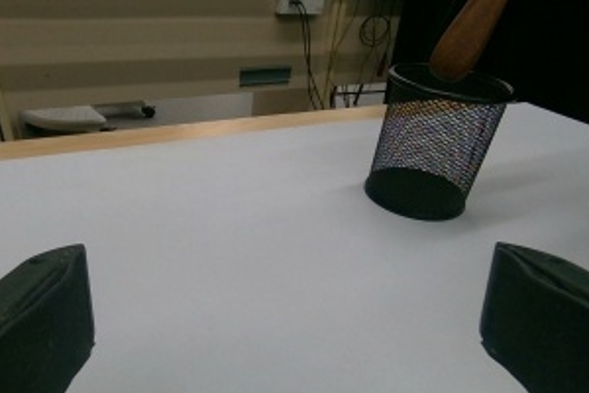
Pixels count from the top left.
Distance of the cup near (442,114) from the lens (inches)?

11.4 in

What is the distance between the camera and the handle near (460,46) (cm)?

31.4 cm

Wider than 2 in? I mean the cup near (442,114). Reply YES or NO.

YES

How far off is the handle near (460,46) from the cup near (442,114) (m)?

0.069 m

